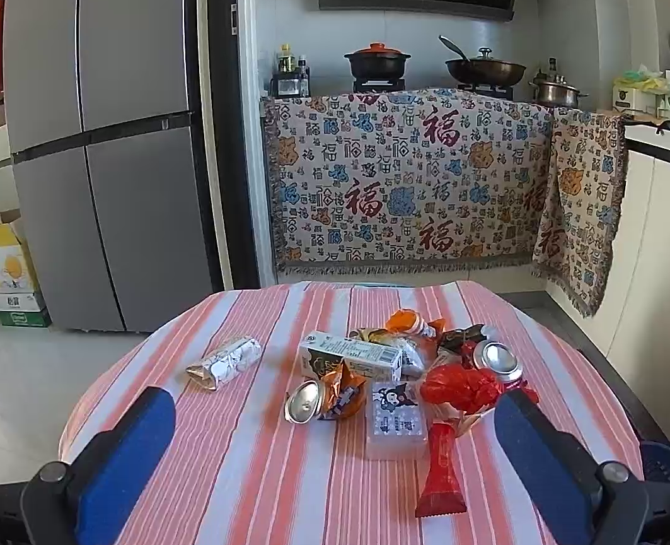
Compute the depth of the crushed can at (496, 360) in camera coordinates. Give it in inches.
17 in.
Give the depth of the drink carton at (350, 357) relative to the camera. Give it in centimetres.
43 cm.
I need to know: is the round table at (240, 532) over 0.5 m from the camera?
No.
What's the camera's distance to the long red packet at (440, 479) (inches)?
12 in.
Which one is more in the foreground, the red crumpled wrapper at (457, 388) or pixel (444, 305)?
The red crumpled wrapper at (457, 388).
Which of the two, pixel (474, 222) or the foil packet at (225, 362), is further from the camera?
Pixel (474, 222).
